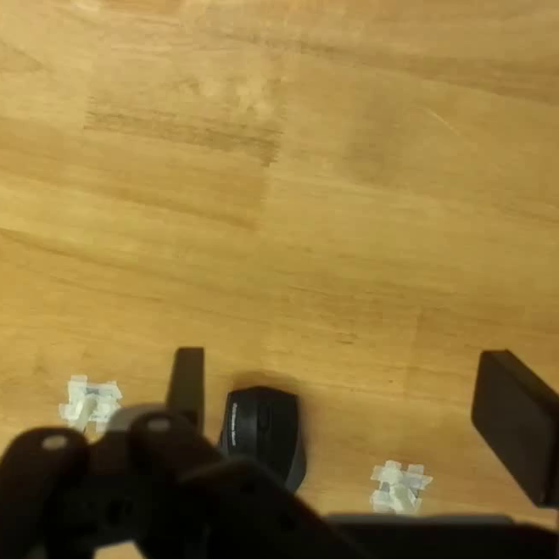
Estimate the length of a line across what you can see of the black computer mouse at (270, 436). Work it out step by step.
Actual size ≈ 5.9 cm
Opposite edges: (223, 428), (302, 443)
Size in pixels = √((302 - 223)² + (443 - 428)²) = 80 px
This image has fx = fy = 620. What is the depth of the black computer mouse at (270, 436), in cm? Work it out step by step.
Depth = focal length × actual size / size in pixels = 620 × 5.9 / 80 = 45.7 cm
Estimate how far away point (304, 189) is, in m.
0.443
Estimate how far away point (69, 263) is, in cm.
45.7
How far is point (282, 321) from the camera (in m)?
0.467
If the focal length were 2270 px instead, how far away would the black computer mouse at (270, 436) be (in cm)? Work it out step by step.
Depth = focal length × actual size / size in pixels = 2270 × 5.9 / 80 = 167.4 cm
